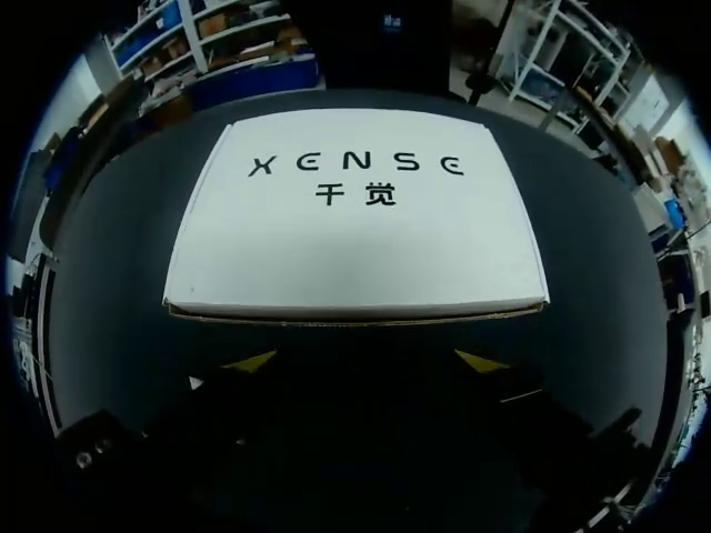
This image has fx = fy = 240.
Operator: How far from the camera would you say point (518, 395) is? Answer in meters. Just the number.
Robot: 0.060
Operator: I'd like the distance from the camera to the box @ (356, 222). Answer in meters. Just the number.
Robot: 0.110
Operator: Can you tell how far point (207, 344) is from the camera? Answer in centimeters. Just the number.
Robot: 12.2
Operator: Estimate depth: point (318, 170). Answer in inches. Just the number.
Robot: 4.3
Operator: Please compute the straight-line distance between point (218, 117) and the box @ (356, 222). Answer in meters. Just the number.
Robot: 0.267
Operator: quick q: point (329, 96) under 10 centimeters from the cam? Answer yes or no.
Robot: No
